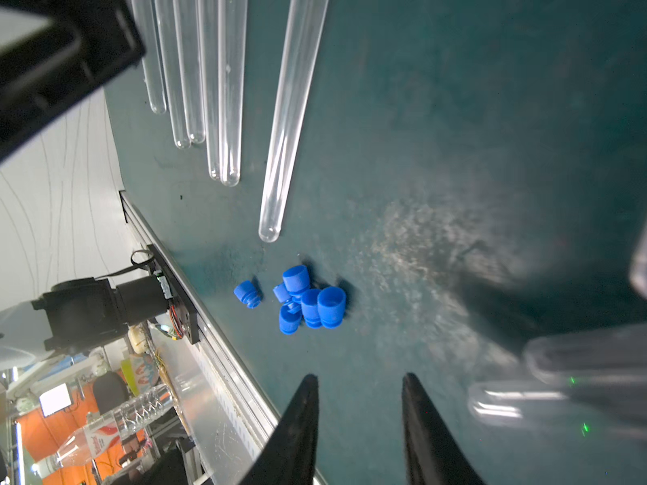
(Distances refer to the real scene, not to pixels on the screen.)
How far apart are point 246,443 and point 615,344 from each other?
407mm

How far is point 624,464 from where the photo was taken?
0.077 m

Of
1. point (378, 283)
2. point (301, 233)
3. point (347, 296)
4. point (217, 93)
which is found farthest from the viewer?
point (217, 93)

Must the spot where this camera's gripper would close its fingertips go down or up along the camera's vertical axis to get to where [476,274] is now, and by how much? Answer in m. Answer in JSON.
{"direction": "up", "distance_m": 0.037}

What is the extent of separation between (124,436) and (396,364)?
0.790 meters

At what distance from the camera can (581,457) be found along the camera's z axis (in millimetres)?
86

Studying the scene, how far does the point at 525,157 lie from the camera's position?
3.12 inches

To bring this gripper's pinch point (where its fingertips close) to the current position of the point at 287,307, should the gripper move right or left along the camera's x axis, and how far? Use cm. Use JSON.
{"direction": "left", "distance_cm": 3.5}

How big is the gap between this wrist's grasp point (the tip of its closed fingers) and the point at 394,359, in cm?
5.4

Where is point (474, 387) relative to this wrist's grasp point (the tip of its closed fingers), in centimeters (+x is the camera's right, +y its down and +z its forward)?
(5.3, 0.9, 1.5)

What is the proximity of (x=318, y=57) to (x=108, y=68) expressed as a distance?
3.43 inches

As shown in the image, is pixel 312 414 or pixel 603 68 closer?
pixel 603 68

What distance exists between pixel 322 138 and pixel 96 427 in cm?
81.6

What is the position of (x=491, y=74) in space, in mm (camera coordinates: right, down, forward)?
(55, -51, 81)

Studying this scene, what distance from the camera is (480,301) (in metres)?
0.100

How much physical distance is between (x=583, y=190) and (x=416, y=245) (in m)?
0.059

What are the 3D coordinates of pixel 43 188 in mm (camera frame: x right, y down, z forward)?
(-511, -94, 568)

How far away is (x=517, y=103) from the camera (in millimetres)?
78

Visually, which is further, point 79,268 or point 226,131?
point 79,268

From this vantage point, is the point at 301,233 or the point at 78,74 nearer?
the point at 78,74

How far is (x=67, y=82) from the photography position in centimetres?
8.2

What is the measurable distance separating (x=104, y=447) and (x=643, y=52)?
0.924m

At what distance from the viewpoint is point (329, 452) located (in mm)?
219

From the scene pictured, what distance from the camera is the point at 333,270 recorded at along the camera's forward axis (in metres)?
0.163

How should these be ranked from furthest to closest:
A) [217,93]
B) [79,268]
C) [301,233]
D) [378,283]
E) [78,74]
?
[79,268]
[217,93]
[301,233]
[378,283]
[78,74]

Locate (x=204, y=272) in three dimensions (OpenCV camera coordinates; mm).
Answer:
(-139, 33, 347)

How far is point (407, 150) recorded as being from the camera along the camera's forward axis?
110 millimetres
